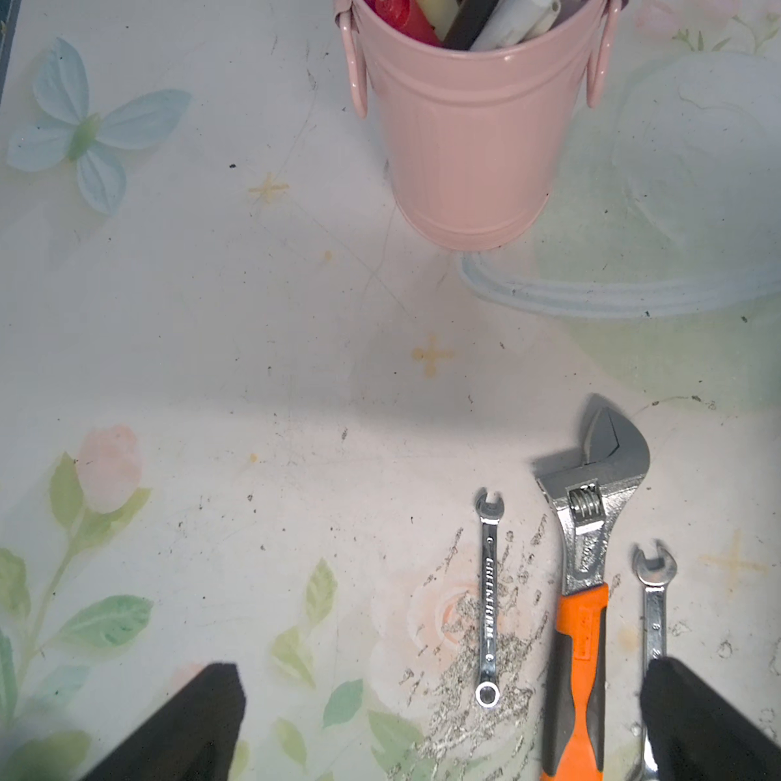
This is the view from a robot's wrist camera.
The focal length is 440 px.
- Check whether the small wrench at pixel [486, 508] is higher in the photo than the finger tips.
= Yes.
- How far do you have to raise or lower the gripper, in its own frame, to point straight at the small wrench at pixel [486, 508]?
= Down: 5.6 centimeters.
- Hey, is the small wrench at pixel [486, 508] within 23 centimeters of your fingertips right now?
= Yes.
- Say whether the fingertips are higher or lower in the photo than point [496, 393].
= Lower.
